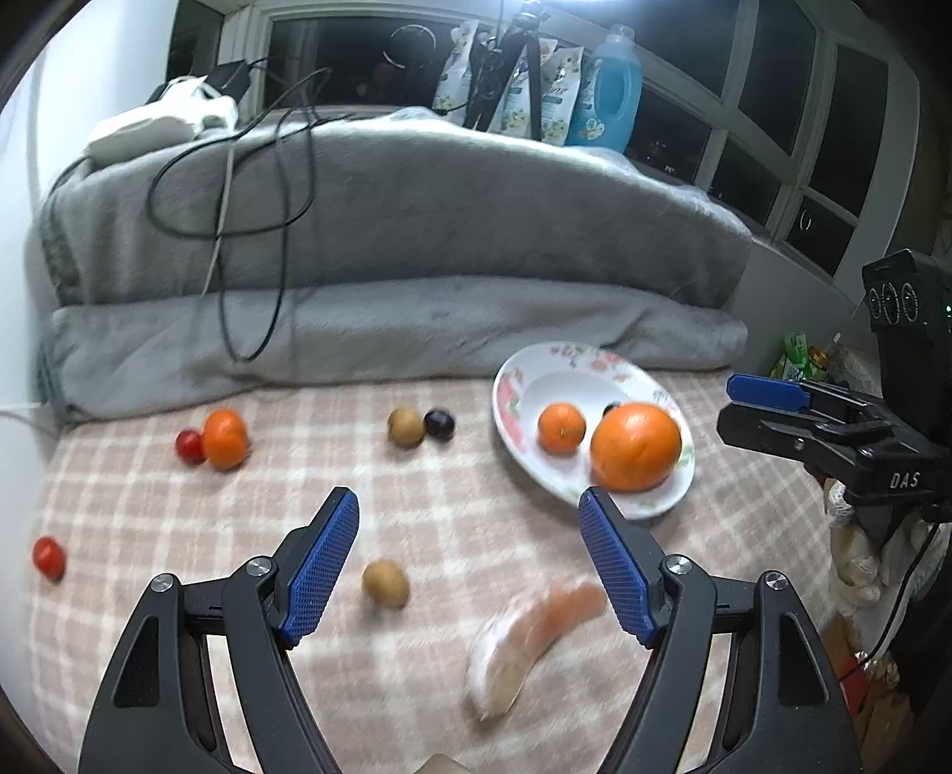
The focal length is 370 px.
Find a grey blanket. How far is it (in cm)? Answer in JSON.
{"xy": [474, 323], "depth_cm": 30.5}
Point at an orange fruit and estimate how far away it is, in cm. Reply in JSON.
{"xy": [636, 445], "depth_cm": 22.4}
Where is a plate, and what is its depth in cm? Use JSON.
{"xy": [586, 377], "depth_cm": 33.3}
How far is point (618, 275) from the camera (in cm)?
36.1
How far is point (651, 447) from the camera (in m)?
0.223
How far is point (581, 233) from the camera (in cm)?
31.3
